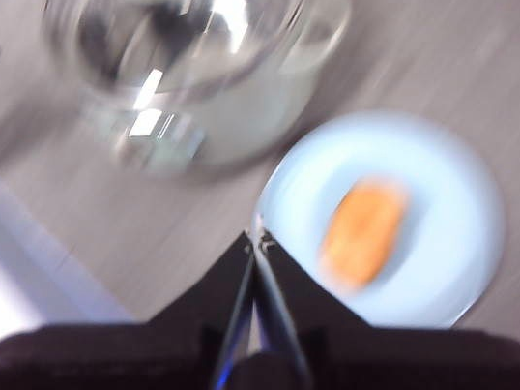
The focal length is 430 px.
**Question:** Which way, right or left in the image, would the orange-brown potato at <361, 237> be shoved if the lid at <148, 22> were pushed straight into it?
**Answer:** right

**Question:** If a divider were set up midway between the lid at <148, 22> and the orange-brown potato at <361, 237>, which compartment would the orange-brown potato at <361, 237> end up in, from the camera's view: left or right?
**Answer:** right

